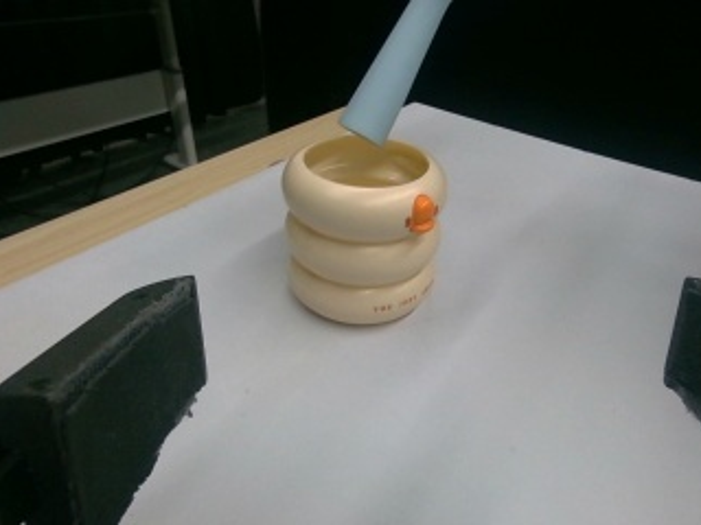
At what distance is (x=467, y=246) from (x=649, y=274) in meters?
0.153

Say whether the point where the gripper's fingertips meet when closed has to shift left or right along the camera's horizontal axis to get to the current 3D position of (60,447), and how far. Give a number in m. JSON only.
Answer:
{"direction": "left", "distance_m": 0.052}

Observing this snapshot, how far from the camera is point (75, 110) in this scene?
5.264 ft

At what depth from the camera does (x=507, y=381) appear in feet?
0.931

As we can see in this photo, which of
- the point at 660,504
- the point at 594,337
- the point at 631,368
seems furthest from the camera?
the point at 594,337

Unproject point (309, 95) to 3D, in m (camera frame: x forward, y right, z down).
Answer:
(1.576, -0.129, -0.550)

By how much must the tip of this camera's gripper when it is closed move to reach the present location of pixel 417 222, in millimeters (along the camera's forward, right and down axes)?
(156, 19, -30)

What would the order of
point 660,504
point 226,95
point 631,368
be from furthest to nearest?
1. point 226,95
2. point 631,368
3. point 660,504

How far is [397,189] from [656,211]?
350 mm

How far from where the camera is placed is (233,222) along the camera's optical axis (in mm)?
418

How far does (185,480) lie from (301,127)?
508 mm

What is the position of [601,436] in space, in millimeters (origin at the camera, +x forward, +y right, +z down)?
(253, 140, 97)

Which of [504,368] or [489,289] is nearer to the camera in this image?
[504,368]

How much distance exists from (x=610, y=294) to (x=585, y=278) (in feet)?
0.075

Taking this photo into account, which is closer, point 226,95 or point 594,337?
point 594,337

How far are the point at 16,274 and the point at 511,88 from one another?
30.07 inches

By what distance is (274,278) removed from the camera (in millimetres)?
358

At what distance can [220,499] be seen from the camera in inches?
8.87

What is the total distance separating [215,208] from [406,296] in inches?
8.42

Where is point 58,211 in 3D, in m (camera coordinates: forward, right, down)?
(1.687, -0.980, -0.174)

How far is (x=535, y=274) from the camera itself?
371mm

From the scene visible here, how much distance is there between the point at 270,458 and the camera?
0.242m

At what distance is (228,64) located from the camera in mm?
2097

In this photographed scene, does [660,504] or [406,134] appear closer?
[660,504]

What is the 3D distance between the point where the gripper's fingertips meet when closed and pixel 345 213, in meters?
0.157

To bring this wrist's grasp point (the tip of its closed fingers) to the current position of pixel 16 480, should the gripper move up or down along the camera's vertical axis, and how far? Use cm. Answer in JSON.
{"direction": "down", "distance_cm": 1.7}

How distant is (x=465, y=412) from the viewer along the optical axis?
26.5 centimetres
